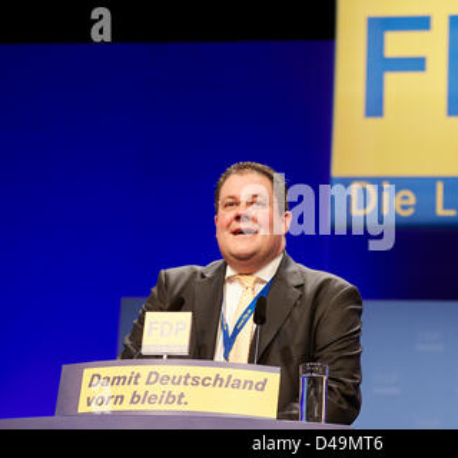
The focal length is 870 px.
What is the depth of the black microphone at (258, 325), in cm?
242.8
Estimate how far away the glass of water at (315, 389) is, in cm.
230.1
